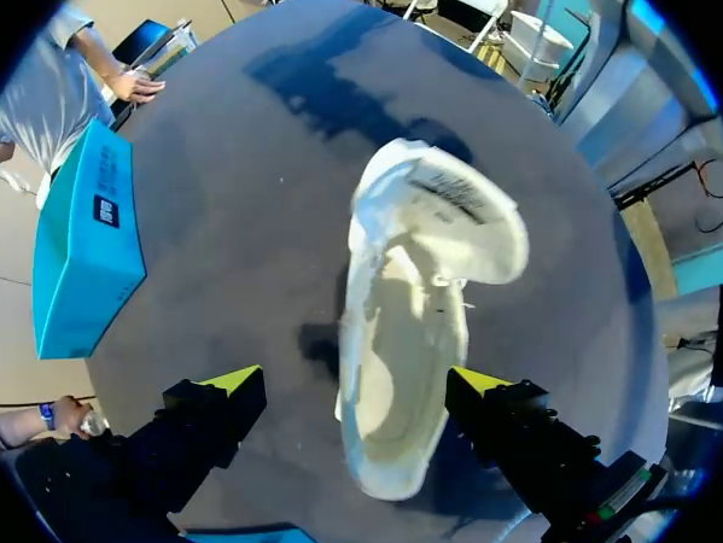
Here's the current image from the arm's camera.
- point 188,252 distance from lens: 271 millimetres.
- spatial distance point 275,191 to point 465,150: 229 millimetres.
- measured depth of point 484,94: 277 millimetres.
